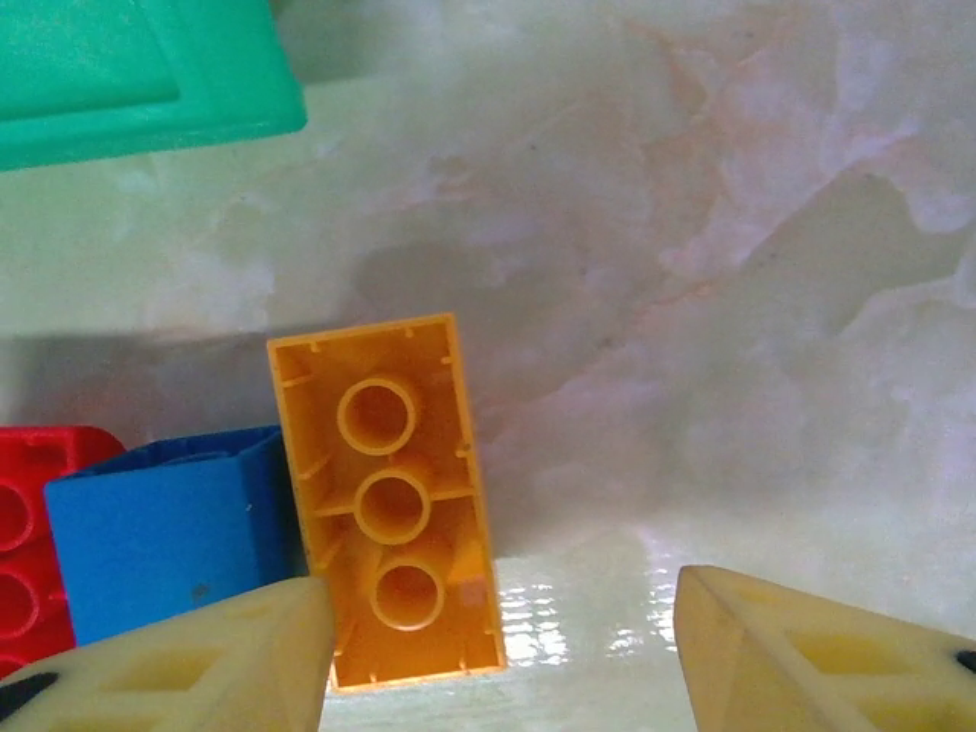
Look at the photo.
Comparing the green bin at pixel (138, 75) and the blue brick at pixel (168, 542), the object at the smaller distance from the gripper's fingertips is the blue brick.
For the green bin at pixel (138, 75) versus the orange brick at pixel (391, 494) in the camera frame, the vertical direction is up.
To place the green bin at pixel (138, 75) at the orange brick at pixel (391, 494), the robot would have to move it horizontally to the right in the image.
